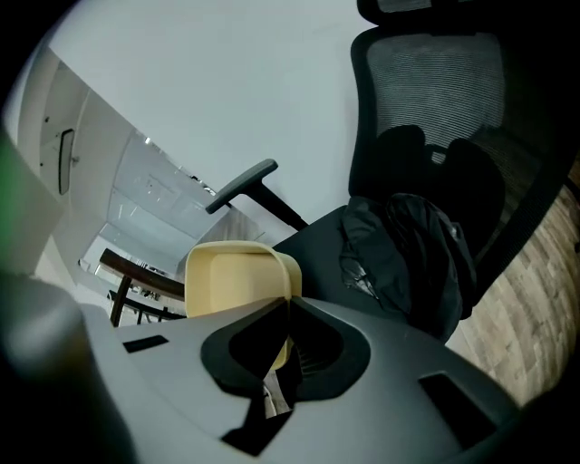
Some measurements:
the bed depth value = not found
